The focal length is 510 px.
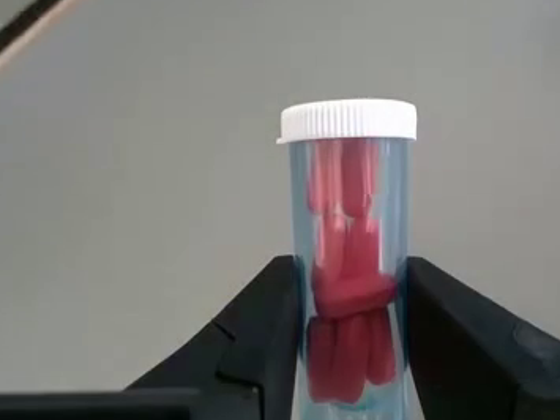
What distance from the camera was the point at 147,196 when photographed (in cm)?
29.9

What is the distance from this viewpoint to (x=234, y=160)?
0.303 meters

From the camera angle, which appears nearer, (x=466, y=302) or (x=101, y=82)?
(x=466, y=302)

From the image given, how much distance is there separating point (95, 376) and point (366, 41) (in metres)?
0.252

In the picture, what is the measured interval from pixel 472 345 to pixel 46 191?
294 mm

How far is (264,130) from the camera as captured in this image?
31.0cm

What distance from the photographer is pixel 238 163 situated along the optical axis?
0.987ft

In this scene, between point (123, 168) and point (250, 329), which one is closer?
point (250, 329)

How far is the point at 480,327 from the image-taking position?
7.3 centimetres

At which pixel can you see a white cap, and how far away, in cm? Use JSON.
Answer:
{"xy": [349, 120], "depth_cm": 8.8}

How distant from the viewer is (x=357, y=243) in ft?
0.296

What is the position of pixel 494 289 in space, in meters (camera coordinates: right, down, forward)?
(0.104, 0.039, 0.244)

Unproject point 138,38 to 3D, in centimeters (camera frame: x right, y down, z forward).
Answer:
(-10.0, -12.1, 36.6)

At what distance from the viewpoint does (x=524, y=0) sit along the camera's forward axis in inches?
12.99

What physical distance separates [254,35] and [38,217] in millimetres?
180

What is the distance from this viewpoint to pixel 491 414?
2.63 inches

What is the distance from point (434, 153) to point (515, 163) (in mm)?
44

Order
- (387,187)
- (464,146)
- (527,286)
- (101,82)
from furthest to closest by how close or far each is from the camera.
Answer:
(101,82) > (464,146) > (527,286) > (387,187)
